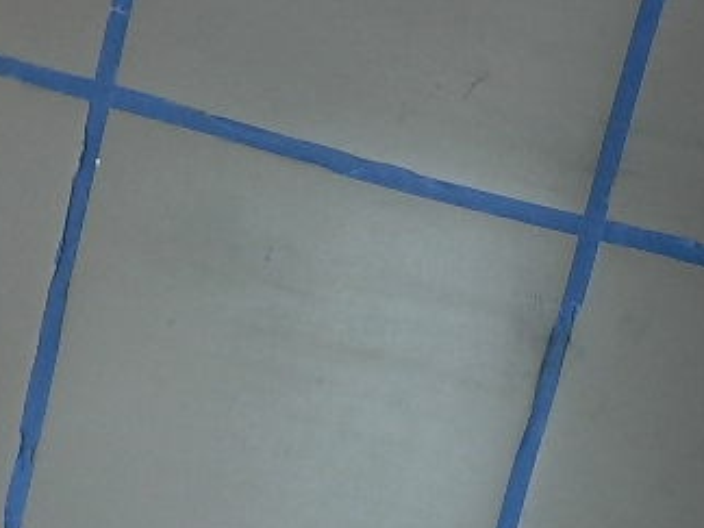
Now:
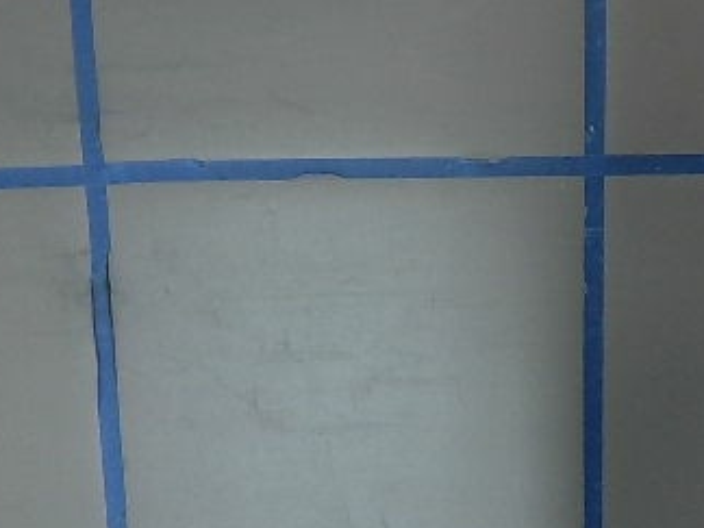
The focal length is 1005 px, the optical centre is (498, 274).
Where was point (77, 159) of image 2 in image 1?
[579, 209]
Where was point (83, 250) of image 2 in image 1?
[554, 298]
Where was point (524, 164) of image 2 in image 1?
out of view
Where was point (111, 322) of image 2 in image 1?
[557, 374]
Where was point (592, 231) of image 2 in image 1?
out of view
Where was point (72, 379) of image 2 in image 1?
[500, 417]
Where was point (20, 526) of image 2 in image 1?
out of view
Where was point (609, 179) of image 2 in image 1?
out of view
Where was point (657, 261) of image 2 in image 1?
out of view
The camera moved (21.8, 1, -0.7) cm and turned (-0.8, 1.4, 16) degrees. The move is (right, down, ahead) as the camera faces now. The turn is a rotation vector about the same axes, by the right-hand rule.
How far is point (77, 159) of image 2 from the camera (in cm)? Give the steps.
Match in image 1: (579, 209)
Lens distortion: small
Without the rotation = (579, 209) rotated by (0.8, -1.4, -16) degrees = (532, 179)
Parallax in x = 532 − 77 = 455 px
Pixels from centre = 532 − 498 = 34 px
Depth = (focal length × move right − pixels from centre × move ahead) / parallax = (1005 × 21.8 − 34 × (-0.7)) / 455 = (21909 − (-23.8)) / 455 = 21932.8 / 455 = 48.2 cm
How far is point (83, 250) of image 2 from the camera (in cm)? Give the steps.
Match in image 1: (554, 298)
Lens distortion: small
Without the rotation = (554, 298) rotated by (0.8, -1.4, -16) degrees = (532, 271)
Parallax in x = 532 − 83 = 449 px
Pixels from centre = 532 − 498 = 34 px
Depth = (focal length × move right − pixels from centre × move ahead) / parallax = (1005 × 21.8 − 34 × (-0.7)) / 449 = (21909 − (-23.8)) / 449 = 21932.8 / 449 = 48.8 cm
